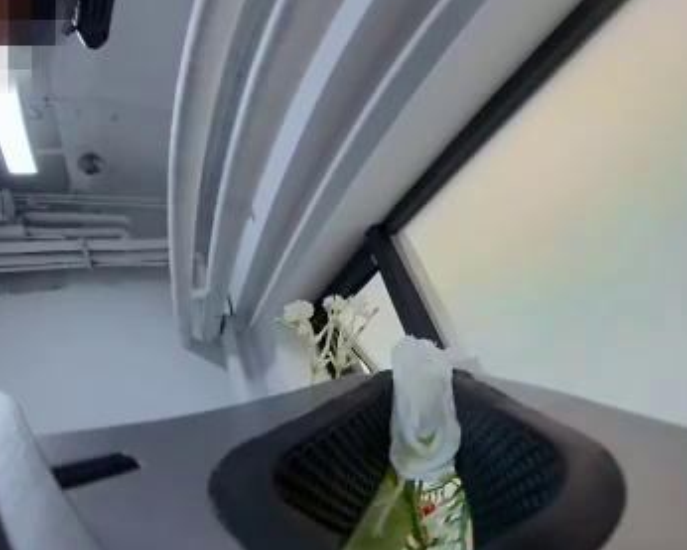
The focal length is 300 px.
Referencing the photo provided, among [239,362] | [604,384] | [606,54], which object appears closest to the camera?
[606,54]

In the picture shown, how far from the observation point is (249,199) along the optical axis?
114.0 centimetres

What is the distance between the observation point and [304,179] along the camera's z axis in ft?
3.74

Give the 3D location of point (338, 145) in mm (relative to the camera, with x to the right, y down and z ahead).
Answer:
(-31, -439, 980)

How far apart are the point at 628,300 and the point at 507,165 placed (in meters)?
0.54

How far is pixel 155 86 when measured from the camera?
1445mm

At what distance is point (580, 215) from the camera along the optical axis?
62.7 centimetres

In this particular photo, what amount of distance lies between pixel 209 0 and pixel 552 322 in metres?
1.23

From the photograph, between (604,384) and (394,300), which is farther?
(394,300)

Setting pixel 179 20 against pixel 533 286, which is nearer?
pixel 533 286

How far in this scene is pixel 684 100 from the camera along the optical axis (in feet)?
1.06

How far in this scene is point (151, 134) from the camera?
5.628 ft

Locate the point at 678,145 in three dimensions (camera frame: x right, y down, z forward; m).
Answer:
(0.757, -0.272, 0.370)

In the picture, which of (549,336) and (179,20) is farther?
(179,20)

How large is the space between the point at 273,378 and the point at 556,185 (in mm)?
1897

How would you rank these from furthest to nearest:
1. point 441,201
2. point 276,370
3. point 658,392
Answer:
1. point 276,370
2. point 441,201
3. point 658,392

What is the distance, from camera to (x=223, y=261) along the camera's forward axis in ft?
4.87

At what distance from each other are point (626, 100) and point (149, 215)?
2928mm

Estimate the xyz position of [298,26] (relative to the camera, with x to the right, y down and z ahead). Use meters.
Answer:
(-0.146, -0.597, 0.602)

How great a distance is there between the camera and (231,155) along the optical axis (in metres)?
0.95

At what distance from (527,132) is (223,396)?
2.56m

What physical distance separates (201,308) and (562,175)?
6.876 feet

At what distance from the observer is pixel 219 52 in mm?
623
